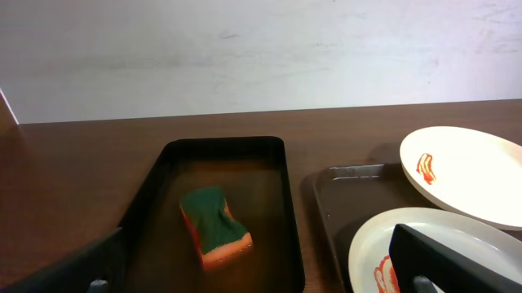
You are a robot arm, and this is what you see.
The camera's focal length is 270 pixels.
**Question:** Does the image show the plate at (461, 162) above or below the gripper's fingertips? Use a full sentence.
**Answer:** The plate at (461, 162) appears above the gripper's fingertips in the image.

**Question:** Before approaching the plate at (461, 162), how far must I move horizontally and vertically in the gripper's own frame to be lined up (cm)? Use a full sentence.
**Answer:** Aligning the claw with the plate at (461, 162) in the tool frame takes 29.7 centimeters to the right and 12.0 centimeters down.

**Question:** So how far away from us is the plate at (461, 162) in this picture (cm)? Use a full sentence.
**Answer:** The plate at (461, 162) is at a depth of 39.0 centimeters.

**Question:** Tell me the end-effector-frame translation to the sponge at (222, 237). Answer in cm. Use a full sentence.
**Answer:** Using the gripper's own axes, the move from the fingertips to the sponge at (222, 237) is 4.2 centimeters to the left, 13.7 centimeters down and 13.9 centimeters forward.

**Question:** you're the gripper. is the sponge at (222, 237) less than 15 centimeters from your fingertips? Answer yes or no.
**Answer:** no

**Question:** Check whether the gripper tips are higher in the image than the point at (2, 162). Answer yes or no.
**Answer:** No.

